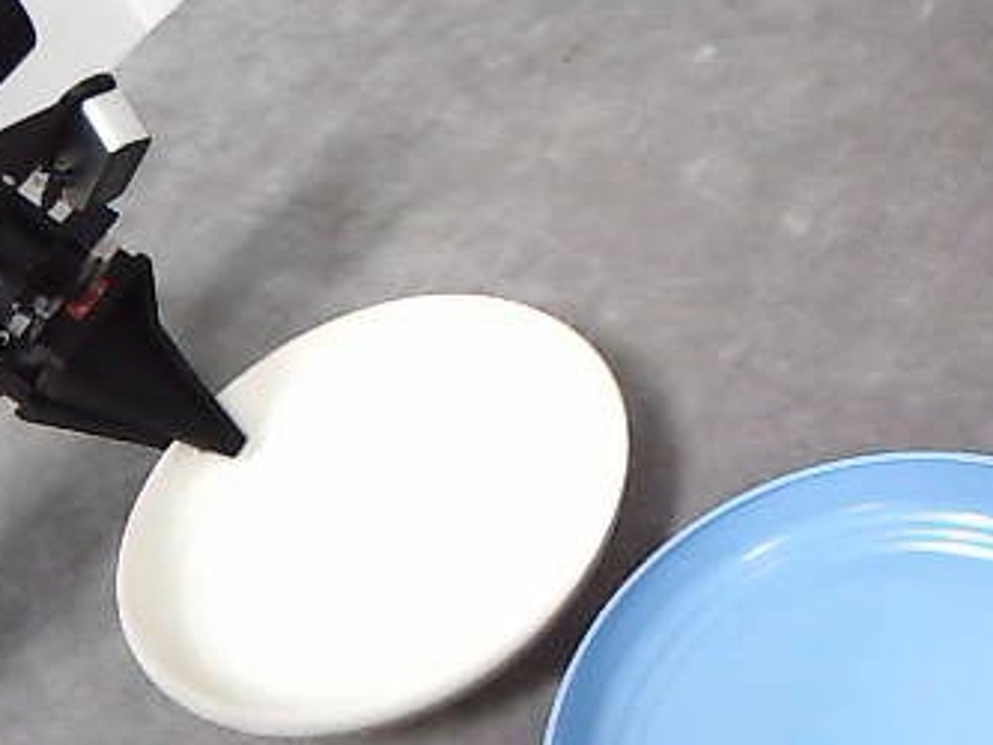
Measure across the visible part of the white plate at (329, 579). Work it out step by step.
Physical size: about 19.1 cm
Edges: (186, 705), (566, 326)
Size in pixels = sqrt((566 - 186)^2 + (705 - 326)^2) = 537 px
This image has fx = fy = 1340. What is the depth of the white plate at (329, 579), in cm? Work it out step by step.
Depth = focal length * physical size / size in pixels = 1340 * 19.1 / 537 = 47.7 cm
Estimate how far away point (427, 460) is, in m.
0.513
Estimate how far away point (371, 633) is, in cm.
46.9
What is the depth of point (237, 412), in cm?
55.3
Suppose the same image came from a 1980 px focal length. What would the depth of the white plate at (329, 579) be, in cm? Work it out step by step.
Depth = focal length * physical size / size in pixels = 1980 * 19.1 / 537 = 70.4 cm
